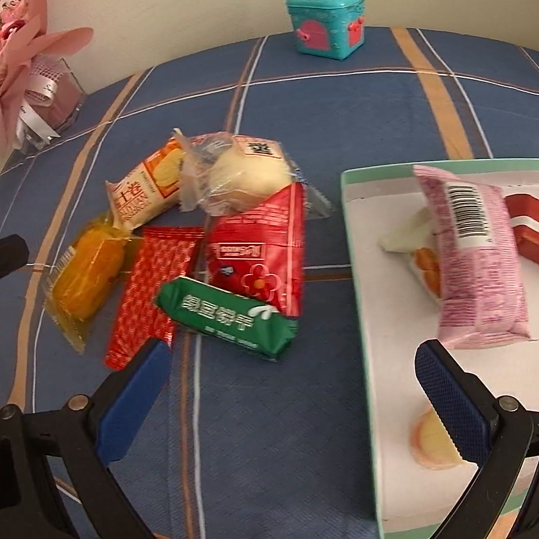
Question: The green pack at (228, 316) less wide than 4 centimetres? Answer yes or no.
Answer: yes

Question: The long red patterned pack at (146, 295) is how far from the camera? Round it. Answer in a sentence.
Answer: From the lens, the long red patterned pack at (146, 295) is about 20 centimetres away.

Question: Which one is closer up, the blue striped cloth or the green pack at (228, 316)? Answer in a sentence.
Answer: Looking at the blue striped cloth and the green pack at (228, 316), the camera sits closer to the green pack.

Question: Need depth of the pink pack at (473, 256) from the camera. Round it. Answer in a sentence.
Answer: The depth of the pink pack at (473, 256) is 12 centimetres.

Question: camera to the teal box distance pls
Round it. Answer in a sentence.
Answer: The distance from the camera to the teal box is 25 centimetres.

